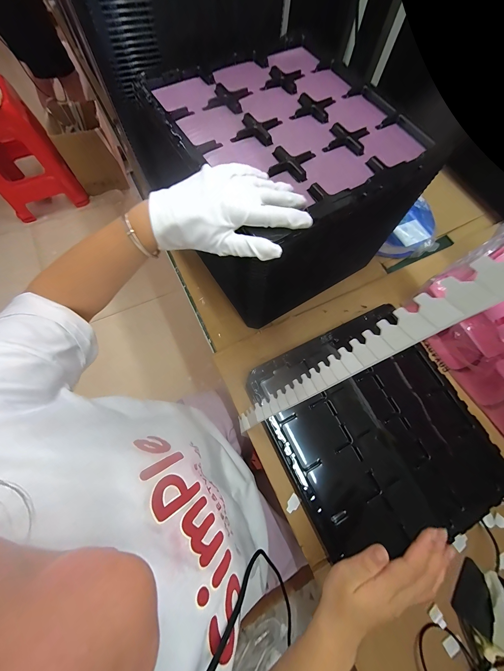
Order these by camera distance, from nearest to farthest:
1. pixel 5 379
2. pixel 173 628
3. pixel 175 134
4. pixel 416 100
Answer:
pixel 173 628 < pixel 5 379 < pixel 175 134 < pixel 416 100

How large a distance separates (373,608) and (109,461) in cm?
31.6

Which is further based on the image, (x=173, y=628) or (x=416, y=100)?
(x=416, y=100)

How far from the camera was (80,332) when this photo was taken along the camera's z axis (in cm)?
32.5

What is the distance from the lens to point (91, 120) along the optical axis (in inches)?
57.88

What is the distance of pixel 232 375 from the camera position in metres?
0.493

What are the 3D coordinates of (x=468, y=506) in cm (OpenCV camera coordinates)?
(34.9, 27.6, 39.0)

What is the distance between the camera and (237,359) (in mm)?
500

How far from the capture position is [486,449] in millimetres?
416

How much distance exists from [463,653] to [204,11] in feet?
3.503

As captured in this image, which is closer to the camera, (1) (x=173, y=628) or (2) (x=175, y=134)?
(1) (x=173, y=628)

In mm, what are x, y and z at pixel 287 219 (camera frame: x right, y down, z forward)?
(40, -133, 277)

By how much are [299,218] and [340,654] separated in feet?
1.586

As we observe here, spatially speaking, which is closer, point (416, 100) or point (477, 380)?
point (477, 380)

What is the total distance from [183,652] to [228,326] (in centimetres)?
43.0

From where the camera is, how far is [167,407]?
44.6 centimetres

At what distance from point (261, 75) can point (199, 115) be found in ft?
0.442

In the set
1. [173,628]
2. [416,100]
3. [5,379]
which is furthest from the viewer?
[416,100]

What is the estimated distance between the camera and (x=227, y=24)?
0.417m

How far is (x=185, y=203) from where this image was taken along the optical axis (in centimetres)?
26.6

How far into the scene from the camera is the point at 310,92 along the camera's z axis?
38.3 centimetres

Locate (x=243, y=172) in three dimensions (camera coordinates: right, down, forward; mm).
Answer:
(-10, -199, 295)

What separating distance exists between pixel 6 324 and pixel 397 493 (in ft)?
1.937
